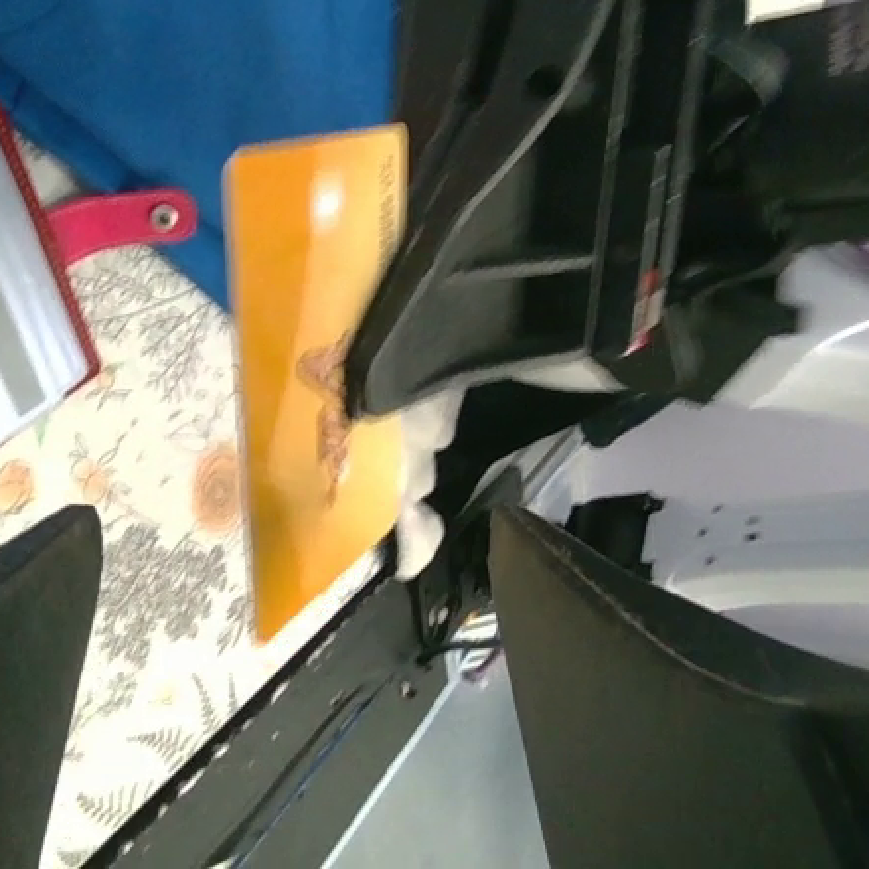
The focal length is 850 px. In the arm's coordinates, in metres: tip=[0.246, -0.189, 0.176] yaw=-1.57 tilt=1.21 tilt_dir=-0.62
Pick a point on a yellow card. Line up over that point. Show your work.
Yellow card: pixel (315, 192)
Going straight down, the gripper lands at: (284, 509)
Offset right in the image ≈ -0.004 m
Offset up in the image ≈ 0.054 m
Image right, in the arm's axes = (cos(yaw), sin(yaw)) = (cos(-1.57), sin(-1.57)) = (0.001, -1.000)
Image up, in the arm's axes = (-sin(yaw), cos(yaw)) = (1.000, 0.001)
Move = offset right × image right + offset up × image up = -0.004 × (0.001, -1.000) + 0.054 × (1.000, 0.001) = (0.054, 0.004) m
New position = tip + move = (0.246, -0.189) + (0.054, 0.004) = (0.300, -0.185) m
Length of the move = √(0.054² + 0.004²) = 0.054 m
Lined up already (within 0.02 m)? 0.054 ≥ 0.02, so no
